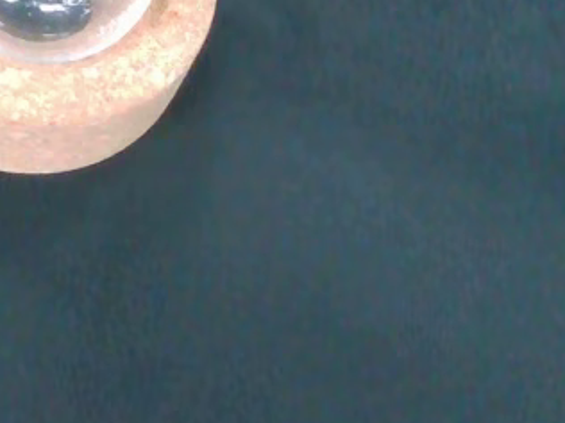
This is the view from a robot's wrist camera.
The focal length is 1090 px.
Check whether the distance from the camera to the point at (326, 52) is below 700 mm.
yes

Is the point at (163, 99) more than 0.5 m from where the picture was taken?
no

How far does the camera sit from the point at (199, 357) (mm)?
242 mm

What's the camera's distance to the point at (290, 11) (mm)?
278 mm

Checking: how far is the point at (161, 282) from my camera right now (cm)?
24.4 cm

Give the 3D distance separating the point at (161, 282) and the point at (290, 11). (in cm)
8.1 cm

